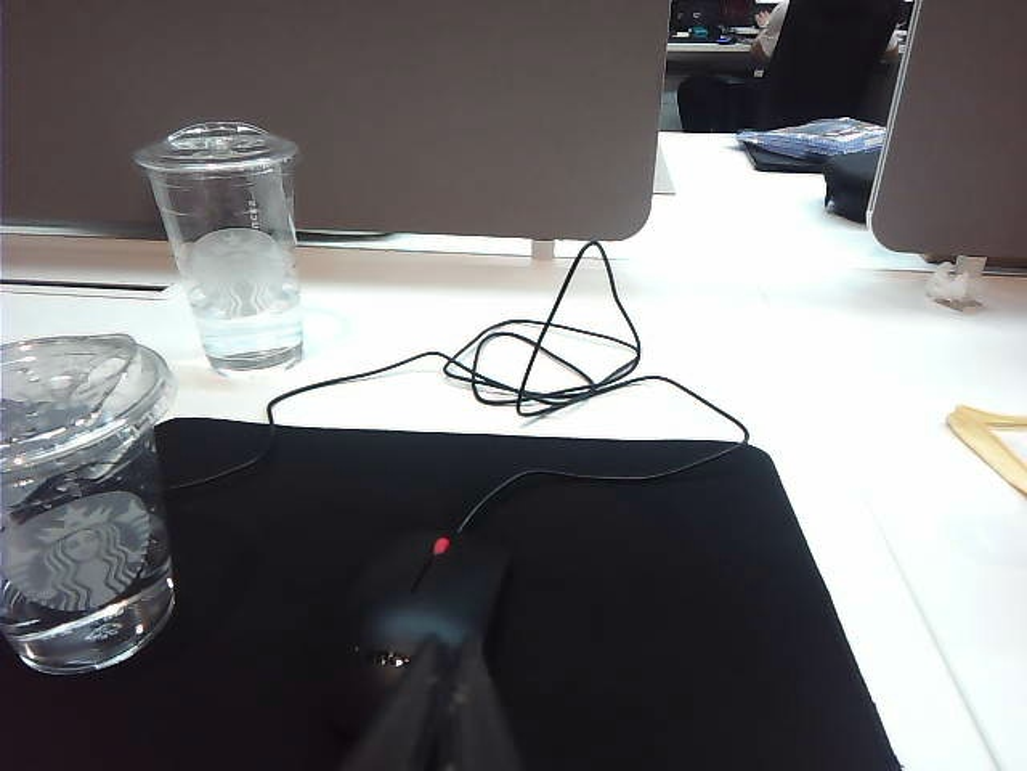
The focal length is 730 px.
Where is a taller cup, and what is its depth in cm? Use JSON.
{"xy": [219, 175], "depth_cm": 42.6}
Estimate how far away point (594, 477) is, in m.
0.39
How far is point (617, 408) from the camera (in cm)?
47.3
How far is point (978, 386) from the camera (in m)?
0.51
